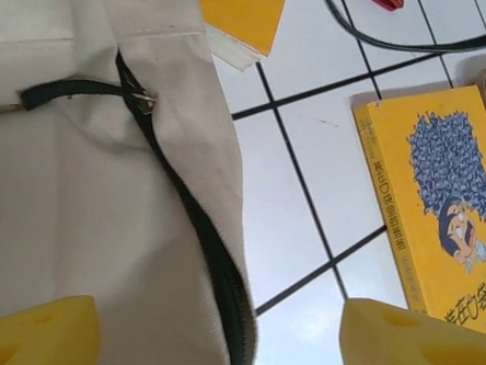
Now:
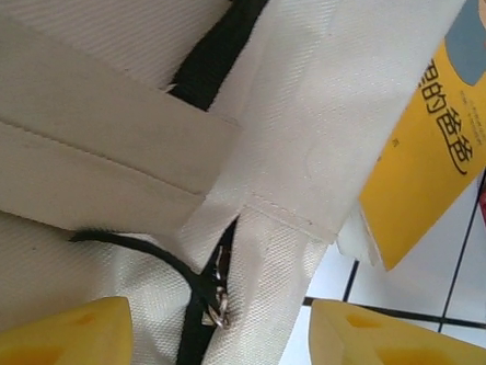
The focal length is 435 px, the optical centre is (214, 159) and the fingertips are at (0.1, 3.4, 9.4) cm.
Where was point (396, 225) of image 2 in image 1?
[252, 23]
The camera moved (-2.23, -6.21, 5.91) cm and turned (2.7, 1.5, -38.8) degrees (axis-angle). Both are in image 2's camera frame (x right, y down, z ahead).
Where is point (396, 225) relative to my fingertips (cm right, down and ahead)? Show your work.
Match in image 1: (252, 23)
Lens distortion: small
Corrected for the turn = (252, 23) rotated by (-2.7, -1.5, 38.8) degrees = (310, 93)
Parallax in y = 93 - 225 = -132 px
Pixels from centre = 93 - 159 = -66 px
Depth = (focal length × move down - pixels from centre × move ahead) / parallax = (435 × (-6.21) - (-66) × 5.91) / (-132) = (-2701.35 - (-390.06)) / (-132) = -2311.29 / (-132) = 17.5 cm
Right of the camera = (x - centre x) × depth / focal length = (396 - 214) × 17.5 / 435 = 7.3 cm
Down from the camera = (y - centre y) × depth / focal length = (225 - 159) × 17.5 / 435 = 2.7 cm
From the fingertips = (right, down, depth) - fingertips = (7.3, 2.7, 17.5) - (0.1, 3.4, 9.4) = (7.2, -0.7, 8.1) cm
Is that point where the fingertips would close? no
